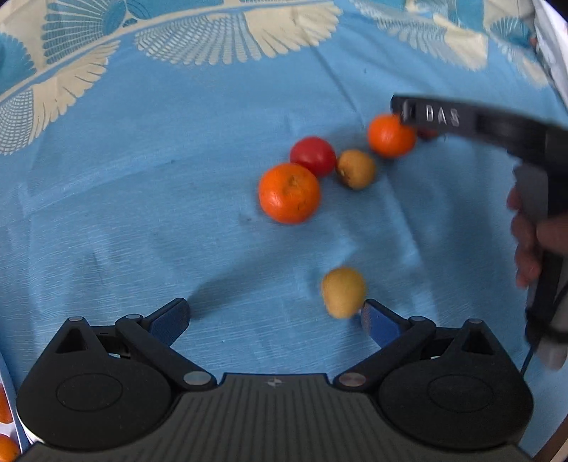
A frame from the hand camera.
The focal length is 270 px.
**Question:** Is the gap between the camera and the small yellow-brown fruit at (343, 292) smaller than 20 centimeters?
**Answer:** yep

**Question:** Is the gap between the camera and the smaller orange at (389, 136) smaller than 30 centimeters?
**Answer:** yep

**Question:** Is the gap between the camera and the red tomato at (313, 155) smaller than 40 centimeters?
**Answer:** yep

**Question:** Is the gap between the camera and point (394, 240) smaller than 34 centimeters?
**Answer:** yep

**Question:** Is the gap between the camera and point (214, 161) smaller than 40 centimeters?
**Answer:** yep

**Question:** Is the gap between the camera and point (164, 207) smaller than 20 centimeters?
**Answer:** yep

